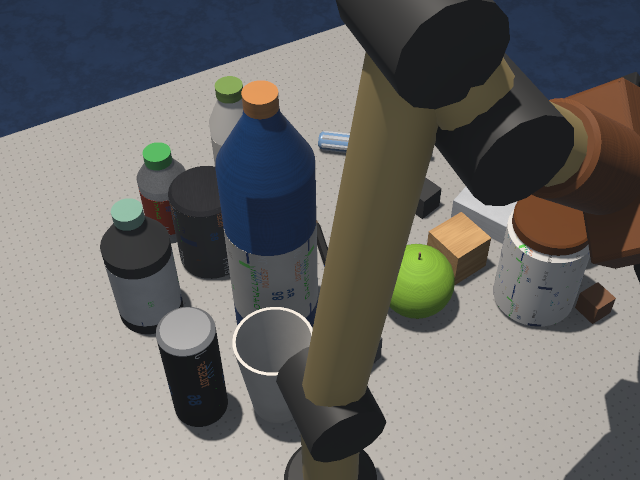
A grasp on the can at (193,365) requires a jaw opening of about 5cm.
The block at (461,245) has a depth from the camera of 97cm.
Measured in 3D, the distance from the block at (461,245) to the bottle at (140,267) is 34cm.
